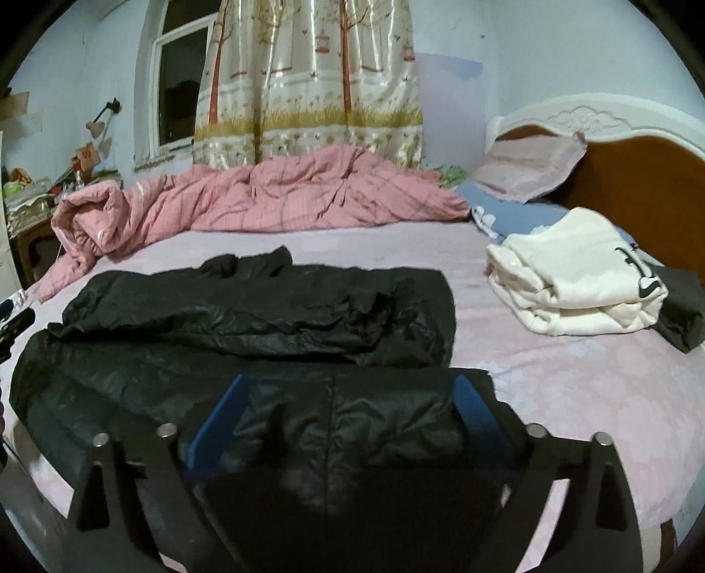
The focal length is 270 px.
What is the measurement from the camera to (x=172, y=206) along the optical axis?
682 millimetres

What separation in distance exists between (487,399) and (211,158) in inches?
59.49

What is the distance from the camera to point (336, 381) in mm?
150

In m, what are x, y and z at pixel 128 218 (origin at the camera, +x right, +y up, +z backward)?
(-0.660, 0.234, -0.575)

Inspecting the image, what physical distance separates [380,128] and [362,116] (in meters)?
0.110

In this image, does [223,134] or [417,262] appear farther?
[223,134]

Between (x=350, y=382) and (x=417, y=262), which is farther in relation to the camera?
(x=417, y=262)

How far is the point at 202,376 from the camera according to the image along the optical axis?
0.550 ft

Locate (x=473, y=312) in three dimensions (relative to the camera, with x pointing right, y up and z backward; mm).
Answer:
(160, -19, -331)

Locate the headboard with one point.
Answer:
(617,176)

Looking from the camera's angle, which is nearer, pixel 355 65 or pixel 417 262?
pixel 417 262

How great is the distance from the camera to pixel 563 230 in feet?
1.132

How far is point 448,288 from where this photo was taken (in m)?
0.290

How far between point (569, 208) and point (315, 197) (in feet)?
2.797

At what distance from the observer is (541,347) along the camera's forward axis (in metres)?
0.247

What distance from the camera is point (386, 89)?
1.045 meters

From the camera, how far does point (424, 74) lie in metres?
1.055

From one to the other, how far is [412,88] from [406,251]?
1.154m
